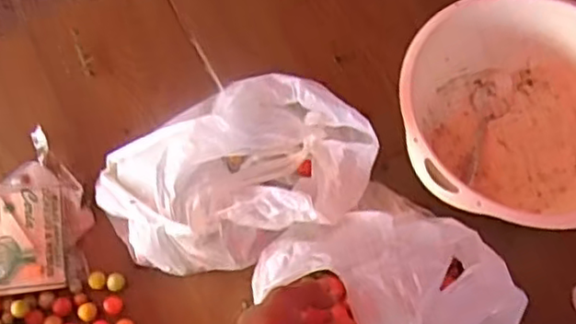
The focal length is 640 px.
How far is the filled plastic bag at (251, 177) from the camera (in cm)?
61.3
